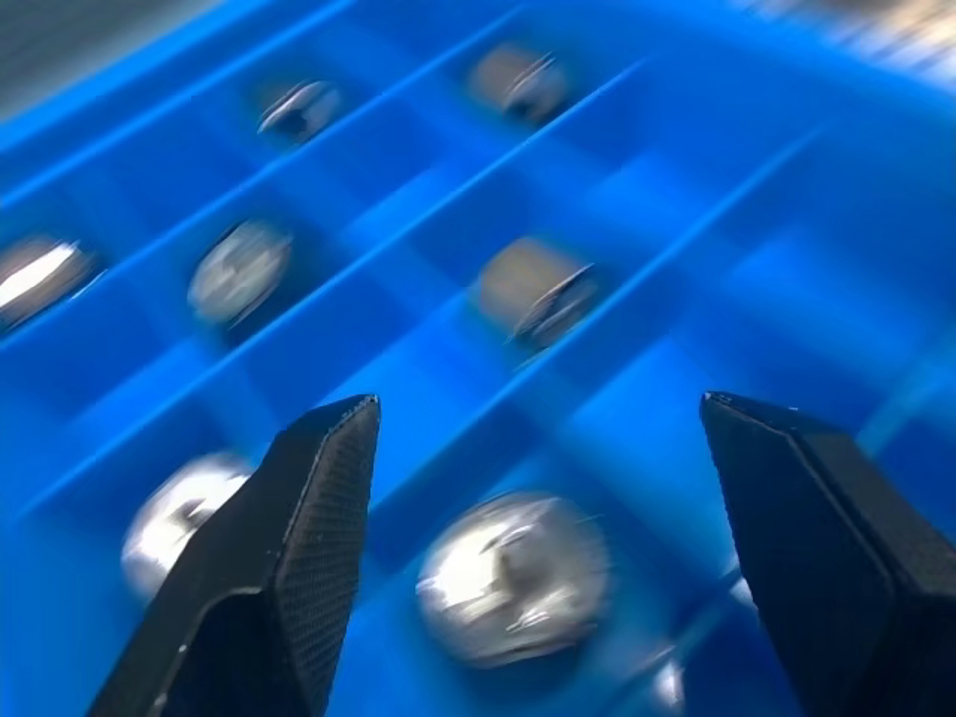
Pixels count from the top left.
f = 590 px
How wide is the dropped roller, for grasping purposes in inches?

1.6 inches

